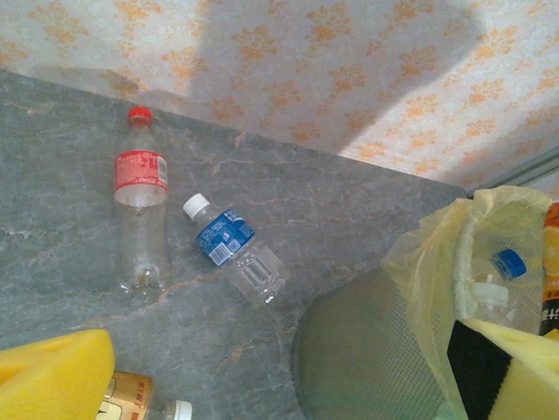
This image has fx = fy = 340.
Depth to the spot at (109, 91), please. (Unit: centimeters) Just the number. 48.1
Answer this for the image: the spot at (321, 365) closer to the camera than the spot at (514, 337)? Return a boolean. false
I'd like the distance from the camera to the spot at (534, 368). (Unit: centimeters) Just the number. 6.3
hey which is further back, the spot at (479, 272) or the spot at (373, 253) spot at (373, 253)
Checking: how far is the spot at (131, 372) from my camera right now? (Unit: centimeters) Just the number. 36.4
